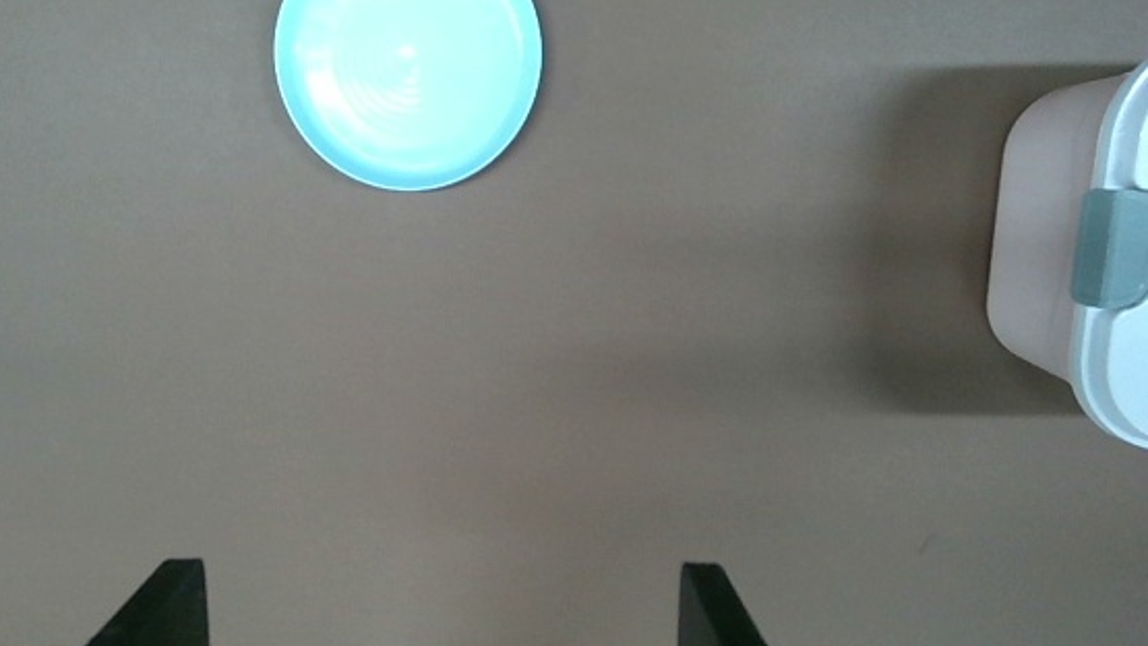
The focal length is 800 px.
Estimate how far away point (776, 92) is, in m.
0.570
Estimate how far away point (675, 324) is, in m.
0.602
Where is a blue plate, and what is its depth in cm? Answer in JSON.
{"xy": [406, 32], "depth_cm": 56.1}
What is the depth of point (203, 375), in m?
0.615
